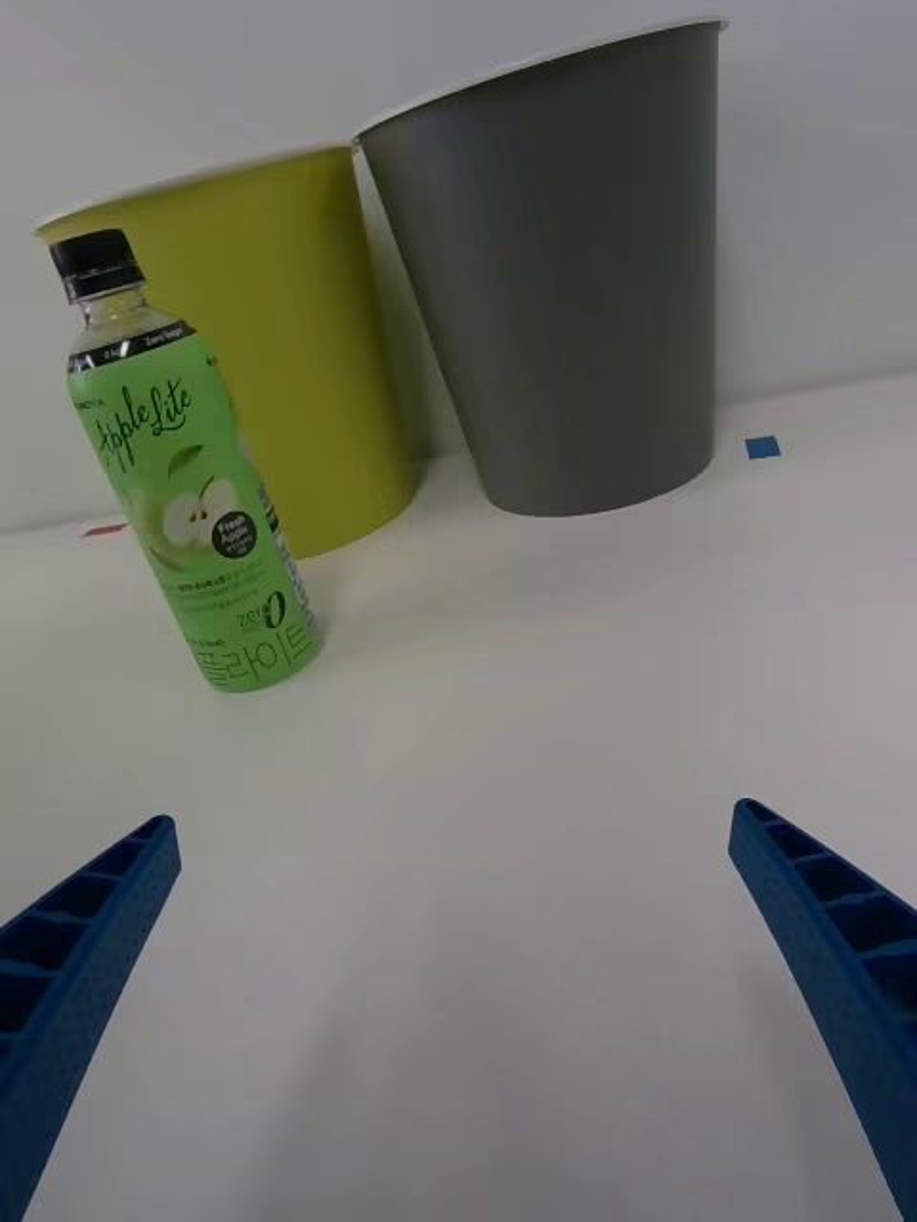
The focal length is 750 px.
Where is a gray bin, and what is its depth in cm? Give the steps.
Location: (575, 287)
Opposite edges: (529, 62), (676, 488)
Size in pixels = √((676 - 529)² + (488 - 62)²) = 451 px
Actual size ≈ 23.7 cm
Depth = focal length × actual size / size in pixels = 750 × 23.7 / 451 = 39.4 cm
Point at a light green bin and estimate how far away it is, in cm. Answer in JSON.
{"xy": [287, 325], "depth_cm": 43.9}
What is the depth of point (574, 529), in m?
0.445
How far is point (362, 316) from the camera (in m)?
0.474
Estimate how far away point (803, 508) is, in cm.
39.9
